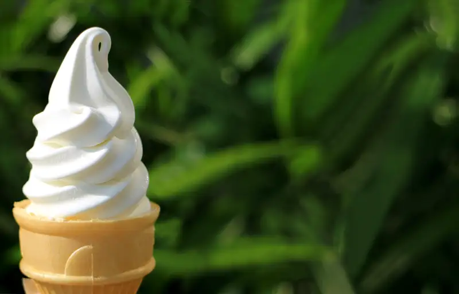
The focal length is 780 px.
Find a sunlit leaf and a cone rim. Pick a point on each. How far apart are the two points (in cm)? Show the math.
Sunlit leaf: pixel (211, 167), depth ~ 49.7 cm
Cone rim: pixel (80, 224), depth ~ 32.1 cm
Difference in the image plane ~ 5.4 cm
Depth difference = 49.7 - 32.1 = 17.6 cm
Total distance = sqrt(difference in the image plane**2 + depth difference**2) = sqrt(5.4**2 + 17.6**2) = 18.4 cm
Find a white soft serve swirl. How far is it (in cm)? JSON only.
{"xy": [86, 141], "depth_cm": 33.6}
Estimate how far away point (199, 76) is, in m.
0.544
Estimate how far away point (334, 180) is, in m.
0.555
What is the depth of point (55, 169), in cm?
33.4
